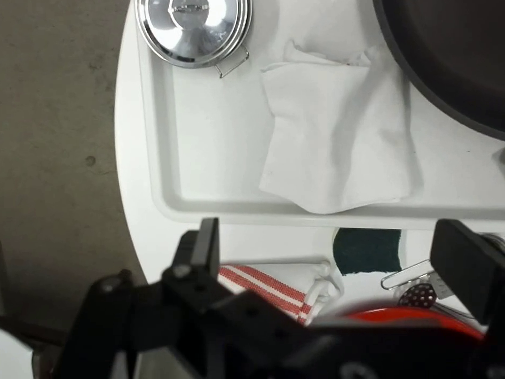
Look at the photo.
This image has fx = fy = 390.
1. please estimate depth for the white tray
approx. 41.3 centimetres
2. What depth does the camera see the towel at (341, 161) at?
approx. 37.1 centimetres
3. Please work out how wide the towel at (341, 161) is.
approx. 12.6 centimetres
